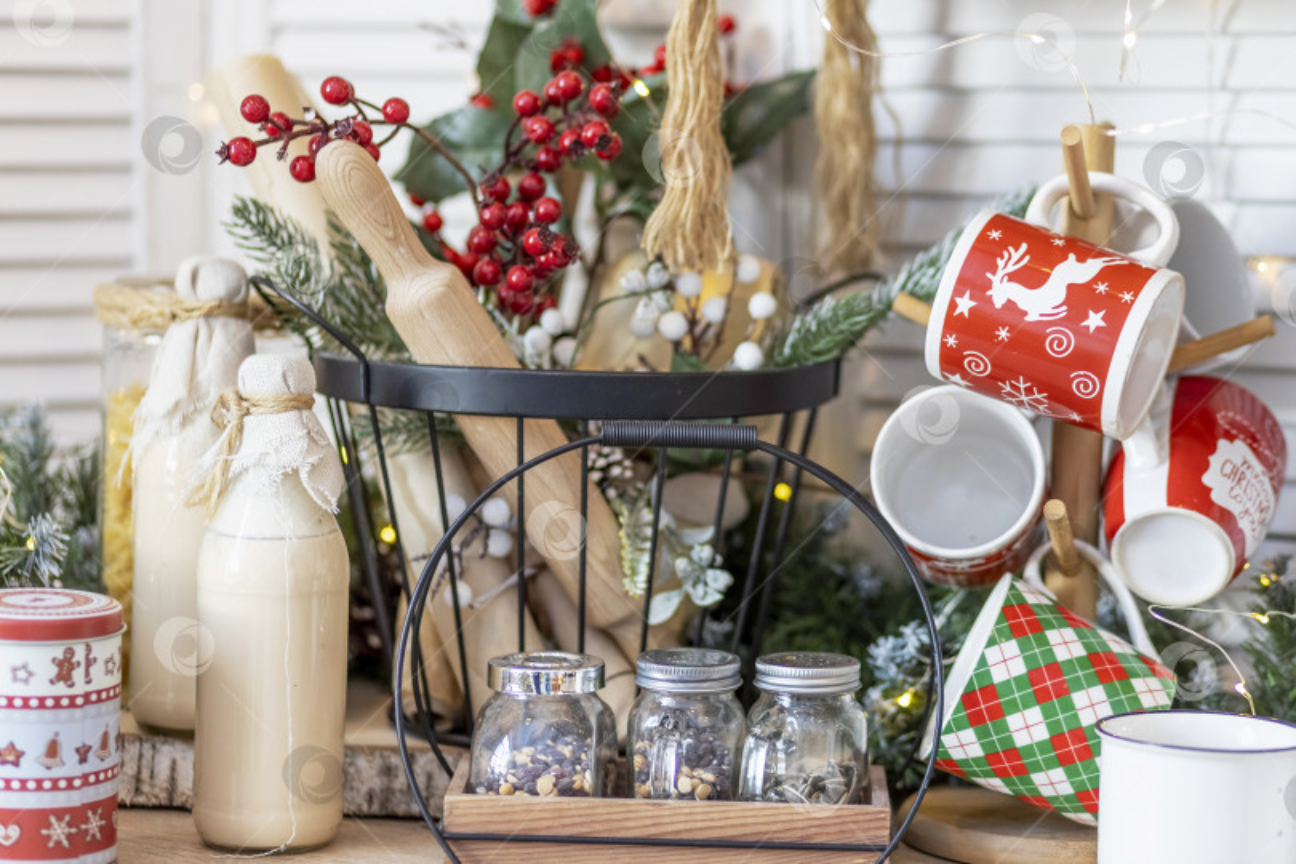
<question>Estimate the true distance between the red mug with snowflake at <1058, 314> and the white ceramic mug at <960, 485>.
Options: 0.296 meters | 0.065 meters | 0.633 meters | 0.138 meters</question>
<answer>0.138 meters</answer>
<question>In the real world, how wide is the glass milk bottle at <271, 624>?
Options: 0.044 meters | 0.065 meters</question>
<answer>0.065 meters</answer>
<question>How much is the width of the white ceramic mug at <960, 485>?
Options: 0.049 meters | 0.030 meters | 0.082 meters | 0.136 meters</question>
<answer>0.082 meters</answer>
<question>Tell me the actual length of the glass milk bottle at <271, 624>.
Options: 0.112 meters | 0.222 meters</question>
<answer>0.222 meters</answer>
